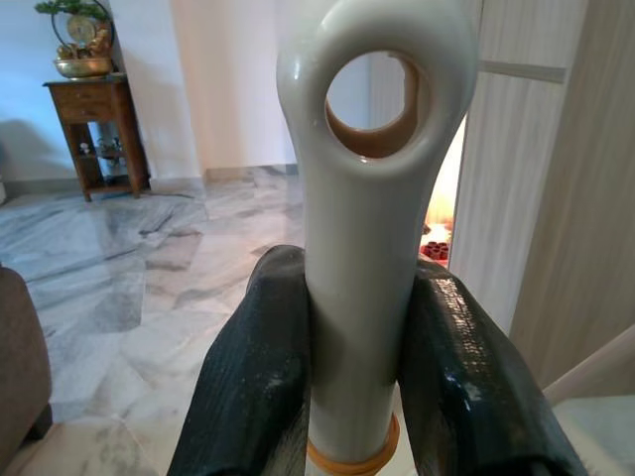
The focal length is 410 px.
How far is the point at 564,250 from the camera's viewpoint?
83.0 cm

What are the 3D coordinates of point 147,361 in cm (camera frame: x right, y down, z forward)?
(-51.6, 36.8, 118.6)

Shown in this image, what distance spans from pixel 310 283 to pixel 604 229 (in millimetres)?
940

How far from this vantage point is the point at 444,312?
0.072 metres

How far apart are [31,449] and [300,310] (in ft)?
3.946

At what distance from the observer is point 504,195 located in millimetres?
919

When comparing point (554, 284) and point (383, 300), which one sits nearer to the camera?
point (383, 300)

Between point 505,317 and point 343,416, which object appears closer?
point 343,416

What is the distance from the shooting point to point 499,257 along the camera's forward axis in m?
0.952

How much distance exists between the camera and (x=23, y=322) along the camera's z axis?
2.791 ft

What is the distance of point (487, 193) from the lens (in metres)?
0.999

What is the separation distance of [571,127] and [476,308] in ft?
2.648

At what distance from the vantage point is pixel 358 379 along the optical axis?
80 millimetres

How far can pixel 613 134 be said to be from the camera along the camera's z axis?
2.425ft

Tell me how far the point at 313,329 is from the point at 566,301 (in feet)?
3.200

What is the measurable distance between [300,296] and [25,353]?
3.390 feet

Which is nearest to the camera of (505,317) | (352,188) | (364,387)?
(352,188)

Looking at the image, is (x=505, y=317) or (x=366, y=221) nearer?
(x=366, y=221)

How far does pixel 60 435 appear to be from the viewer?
969 mm

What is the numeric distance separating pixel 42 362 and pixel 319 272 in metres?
1.087

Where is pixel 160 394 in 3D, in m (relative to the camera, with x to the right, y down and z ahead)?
(-0.435, 0.422, 1.078)

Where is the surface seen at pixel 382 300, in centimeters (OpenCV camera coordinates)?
(1.1, 1.1, 7.1)

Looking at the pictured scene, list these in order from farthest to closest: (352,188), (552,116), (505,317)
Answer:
(505,317) > (552,116) > (352,188)
